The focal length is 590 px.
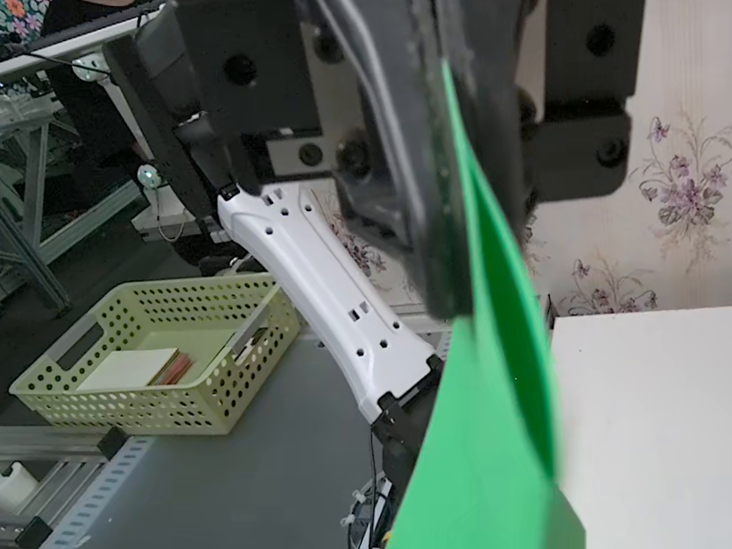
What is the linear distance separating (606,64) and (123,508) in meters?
0.697

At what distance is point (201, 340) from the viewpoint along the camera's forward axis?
90.3 cm

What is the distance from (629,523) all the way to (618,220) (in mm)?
340

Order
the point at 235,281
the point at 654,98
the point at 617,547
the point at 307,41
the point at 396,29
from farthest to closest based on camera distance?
the point at 235,281 > the point at 654,98 > the point at 617,547 > the point at 307,41 > the point at 396,29

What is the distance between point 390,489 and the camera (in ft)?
1.836

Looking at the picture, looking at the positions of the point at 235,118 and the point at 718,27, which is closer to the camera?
the point at 235,118

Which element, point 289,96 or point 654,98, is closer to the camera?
point 289,96

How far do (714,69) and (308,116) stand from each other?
0.556m

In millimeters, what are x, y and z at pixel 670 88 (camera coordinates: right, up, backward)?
(310, 177, -567)

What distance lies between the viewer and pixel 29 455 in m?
0.822

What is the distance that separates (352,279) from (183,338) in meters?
0.525

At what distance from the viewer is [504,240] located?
0.066 m

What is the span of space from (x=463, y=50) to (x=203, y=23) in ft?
0.229

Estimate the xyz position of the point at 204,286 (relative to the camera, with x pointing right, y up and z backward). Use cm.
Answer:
(-21.5, -2.0, -89.4)

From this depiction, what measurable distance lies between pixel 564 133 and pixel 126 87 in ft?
1.222

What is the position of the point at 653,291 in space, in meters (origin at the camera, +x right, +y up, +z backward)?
(0.358, -0.018, -0.682)

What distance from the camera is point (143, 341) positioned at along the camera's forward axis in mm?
949

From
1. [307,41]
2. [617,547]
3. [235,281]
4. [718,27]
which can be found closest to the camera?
[307,41]

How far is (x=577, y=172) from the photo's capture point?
0.454 ft

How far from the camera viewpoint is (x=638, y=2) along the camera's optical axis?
0.125 metres

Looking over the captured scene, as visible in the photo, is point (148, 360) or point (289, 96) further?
point (148, 360)

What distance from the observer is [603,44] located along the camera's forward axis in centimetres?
13.2

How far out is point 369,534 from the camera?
0.523m
